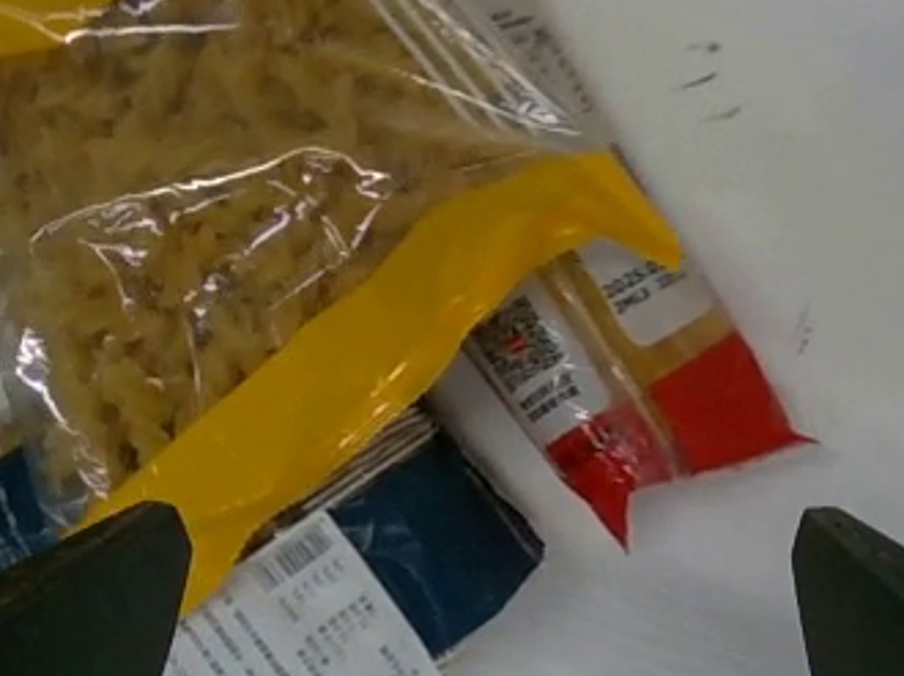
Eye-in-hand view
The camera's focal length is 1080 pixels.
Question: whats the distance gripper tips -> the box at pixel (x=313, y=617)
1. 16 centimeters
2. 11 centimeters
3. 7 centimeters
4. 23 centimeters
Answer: 1

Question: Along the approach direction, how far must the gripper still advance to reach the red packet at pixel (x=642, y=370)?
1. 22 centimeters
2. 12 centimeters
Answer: 2

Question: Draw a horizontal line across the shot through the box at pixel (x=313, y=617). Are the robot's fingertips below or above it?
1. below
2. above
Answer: 2

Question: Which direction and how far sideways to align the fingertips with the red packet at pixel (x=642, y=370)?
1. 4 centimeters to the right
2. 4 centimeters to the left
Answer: 1

